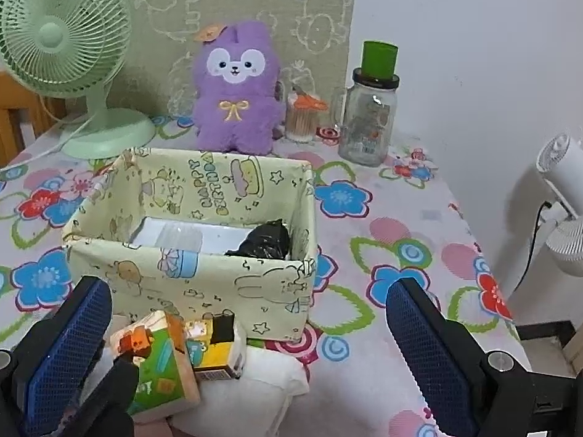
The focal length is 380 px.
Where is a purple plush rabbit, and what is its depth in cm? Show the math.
Pixel: (235, 71)
Endpoints: (196, 87), (275, 87)
Apparent span = 275 − 196 = 79 px
Physical span ≈ 12.4 cm
Distance from the camera = focal length × physical span ÷ apparent span = 380 × 12.4 ÷ 79 = 59.6 cm
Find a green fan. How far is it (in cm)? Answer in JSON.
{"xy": [60, 10], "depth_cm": 41.5}
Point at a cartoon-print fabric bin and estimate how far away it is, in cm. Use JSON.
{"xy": [159, 182], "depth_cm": 40.6}
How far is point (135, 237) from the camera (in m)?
0.41
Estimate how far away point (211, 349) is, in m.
0.25
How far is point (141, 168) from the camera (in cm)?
40.1
